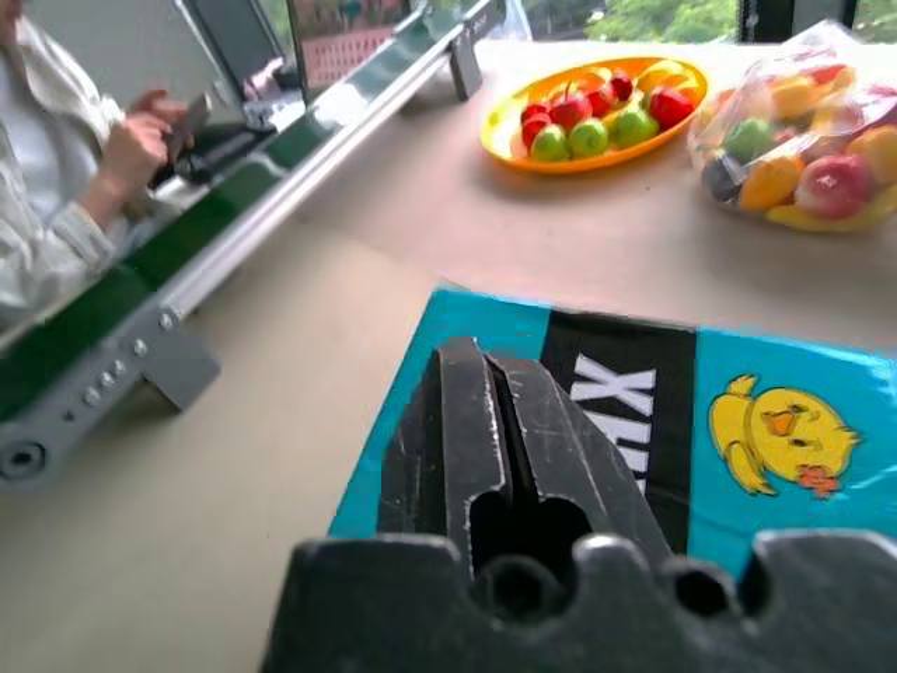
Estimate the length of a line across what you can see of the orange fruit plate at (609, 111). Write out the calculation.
Actual size ≈ 18.8 cm
Endpoints: (483, 143), (707, 87)
Size in pixels = sqrt((707 - 483)^2 + (143 - 87)^2) = 231 px
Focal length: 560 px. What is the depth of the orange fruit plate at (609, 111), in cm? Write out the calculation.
Distance = focal length * actual size / size in pixels = 560 * 18.8 / 231 = 45.6 cm
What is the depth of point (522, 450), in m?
0.069
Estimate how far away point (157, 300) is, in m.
0.360
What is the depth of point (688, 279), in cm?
32.4
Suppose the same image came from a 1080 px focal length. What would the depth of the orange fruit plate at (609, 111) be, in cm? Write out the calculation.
Distance = focal length * actual size / size in pixels = 1080 * 18.8 / 231 = 87.9 cm
